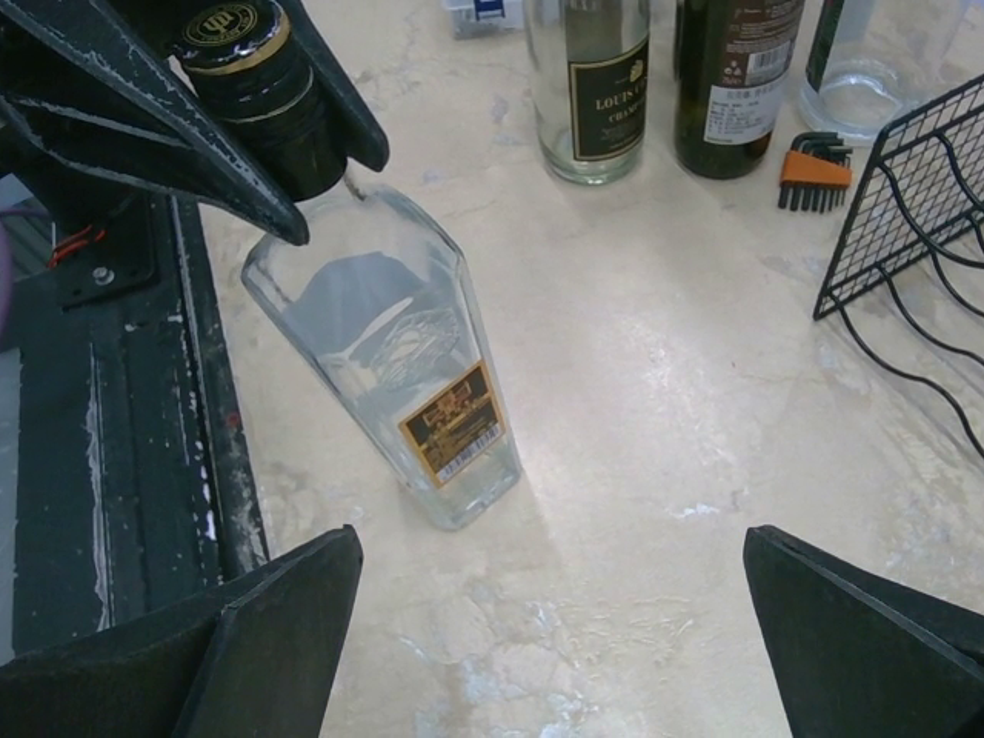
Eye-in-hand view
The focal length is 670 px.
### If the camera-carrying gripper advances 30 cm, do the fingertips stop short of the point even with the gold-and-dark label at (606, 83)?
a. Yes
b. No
a. Yes

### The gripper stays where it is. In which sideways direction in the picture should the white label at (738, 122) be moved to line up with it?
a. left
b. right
a. left

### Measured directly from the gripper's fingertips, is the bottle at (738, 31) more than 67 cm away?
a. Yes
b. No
b. No

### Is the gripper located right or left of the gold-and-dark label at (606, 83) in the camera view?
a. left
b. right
a. left

